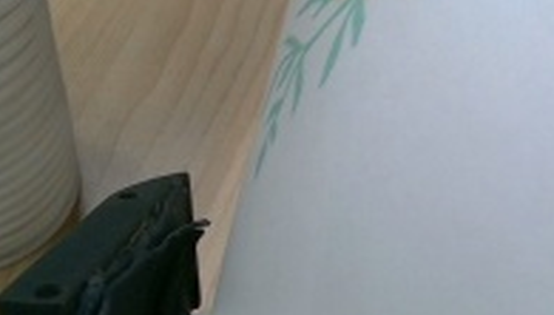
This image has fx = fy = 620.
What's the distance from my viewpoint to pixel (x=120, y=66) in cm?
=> 26.9cm.
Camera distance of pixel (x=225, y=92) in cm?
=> 26.8cm.
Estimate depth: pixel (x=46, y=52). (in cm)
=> 17.5cm.
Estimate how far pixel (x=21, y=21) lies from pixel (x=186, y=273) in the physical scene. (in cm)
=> 9.7cm.
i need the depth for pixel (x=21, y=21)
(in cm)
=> 15.9cm.
